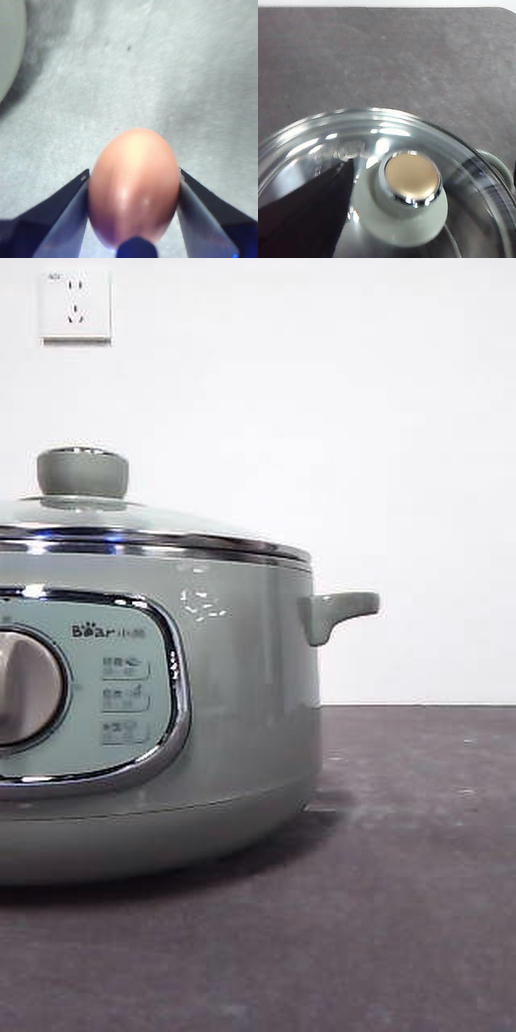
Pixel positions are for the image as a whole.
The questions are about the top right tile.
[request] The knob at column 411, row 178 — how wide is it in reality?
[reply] The knob at column 411, row 178: about 4.0 cm.
